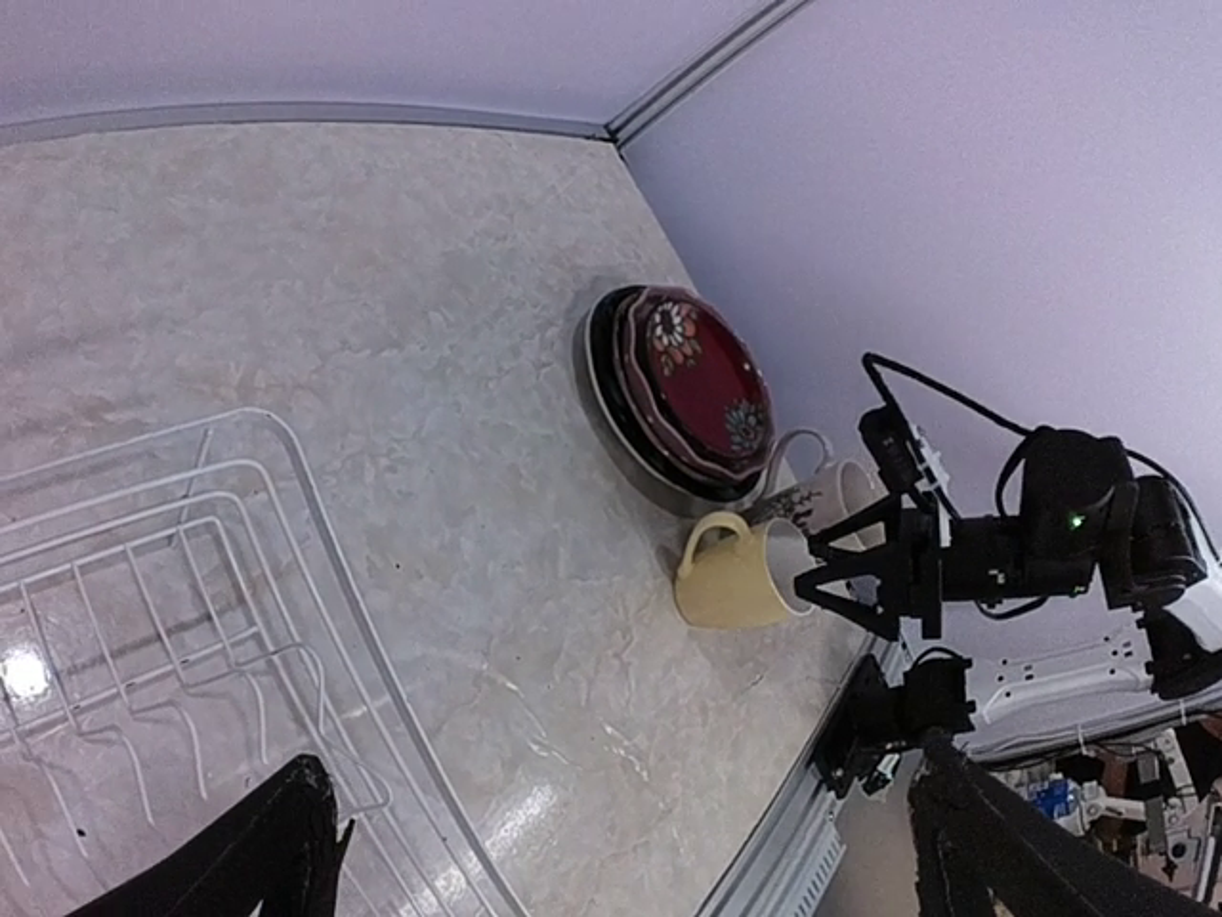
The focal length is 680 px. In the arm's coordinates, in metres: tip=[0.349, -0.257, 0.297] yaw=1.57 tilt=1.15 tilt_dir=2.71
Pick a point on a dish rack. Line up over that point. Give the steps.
Dish rack: pixel (193, 644)
Going straight down, the gripper lands at: (233, 780)
Gap right in the image ≈ -0.031 m
Gap up in the image ≈ 0.065 m
Image right, in the arm's axes = (cos(yaw), sin(yaw)) = (cos(1.57), sin(1.57)) = (0.001, 1.000)
Image up, in the arm's axes = (-sin(yaw), cos(yaw)) = (-1.000, 0.001)
Move = gap right * image right + gap up * image up = -0.031 * (0.001, 1.000) + 0.065 * (-1.000, 0.001) = (-0.065, -0.031) m
New position = tip + move = (0.349, -0.257) + (-0.065, -0.031) = (0.284, -0.288) m
Distance to move = sqrt((-0.065)^2 + (-0.031)^2) = 0.072 m
Lined up to begin with (within 0.02 m)? 0.072 >= 0.02, so no
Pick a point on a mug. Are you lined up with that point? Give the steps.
Mug: pixel (732, 583)
Going straight down, the gripper lands at: (233, 780)
Gap right in the image ≈ 0.329 m
Gap up in the image ≈ 0.170 m
Image right, in the arm's axes = (cos(yaw), sin(yaw)) = (cos(1.57), sin(1.57)) = (0.001, 1.000)
Image up, in the arm's axes = (-sin(yaw), cos(yaw)) = (-1.000, 0.001)
Move = gap right * image right + gap up * image up = 0.329 * (0.001, 1.000) + 0.170 * (-1.000, 0.001) = (-0.170, 0.329) m
New position = tip + move = (0.349, -0.257) + (-0.170, 0.329) = (0.179, 0.072) m
Distance to move = sqrt((-0.170)^2 + 0.329^2) = 0.370 m
Lined up (within 0.02 m)? 0.370 >= 0.02, so no
